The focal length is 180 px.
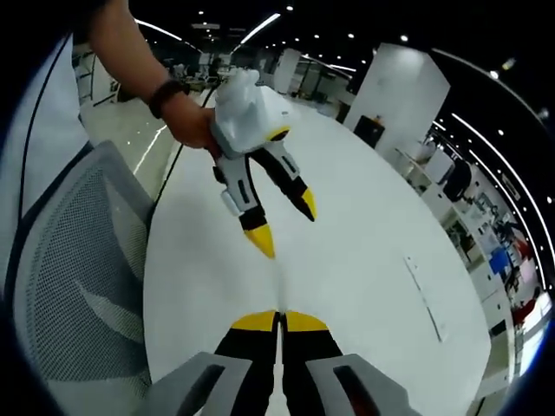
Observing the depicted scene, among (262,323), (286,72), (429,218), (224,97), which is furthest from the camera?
(286,72)

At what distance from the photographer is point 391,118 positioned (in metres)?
1.865

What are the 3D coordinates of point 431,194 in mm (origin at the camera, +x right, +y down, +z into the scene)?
(1824, -321, 1606)

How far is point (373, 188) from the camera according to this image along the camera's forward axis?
0.637 meters

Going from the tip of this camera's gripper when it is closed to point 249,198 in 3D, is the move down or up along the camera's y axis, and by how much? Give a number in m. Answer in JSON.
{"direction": "up", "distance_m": 0.081}

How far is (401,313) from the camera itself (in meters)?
0.289

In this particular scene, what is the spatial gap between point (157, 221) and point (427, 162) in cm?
270.9

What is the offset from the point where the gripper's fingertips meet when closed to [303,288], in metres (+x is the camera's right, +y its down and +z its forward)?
(0.029, 0.052, 0.152)

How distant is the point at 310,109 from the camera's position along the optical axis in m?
1.485

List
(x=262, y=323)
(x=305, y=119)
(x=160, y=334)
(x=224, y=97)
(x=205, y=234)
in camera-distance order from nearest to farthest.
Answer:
(x=262, y=323) < (x=224, y=97) < (x=160, y=334) < (x=205, y=234) < (x=305, y=119)

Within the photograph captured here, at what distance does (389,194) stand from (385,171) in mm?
298

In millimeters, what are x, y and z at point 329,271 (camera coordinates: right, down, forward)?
(93, 92, 316)

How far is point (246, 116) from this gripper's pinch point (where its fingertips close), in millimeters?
148

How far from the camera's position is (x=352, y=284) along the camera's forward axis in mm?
310

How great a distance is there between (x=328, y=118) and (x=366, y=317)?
5.294ft

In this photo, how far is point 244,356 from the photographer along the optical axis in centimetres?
5.7

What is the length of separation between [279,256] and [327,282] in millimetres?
96

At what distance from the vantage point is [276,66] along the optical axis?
3701 millimetres

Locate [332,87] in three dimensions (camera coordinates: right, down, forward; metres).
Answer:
(1.522, -3.805, 3.985)

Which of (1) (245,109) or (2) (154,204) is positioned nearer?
(1) (245,109)

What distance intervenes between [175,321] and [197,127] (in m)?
0.242

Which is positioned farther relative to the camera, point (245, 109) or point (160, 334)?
point (160, 334)

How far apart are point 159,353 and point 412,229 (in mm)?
764

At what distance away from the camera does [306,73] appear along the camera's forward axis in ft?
12.645

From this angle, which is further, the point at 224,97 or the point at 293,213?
the point at 293,213

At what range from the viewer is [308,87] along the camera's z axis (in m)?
4.159

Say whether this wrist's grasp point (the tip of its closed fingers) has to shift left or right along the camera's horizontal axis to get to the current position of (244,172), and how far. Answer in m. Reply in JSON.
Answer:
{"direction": "left", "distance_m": 0.049}
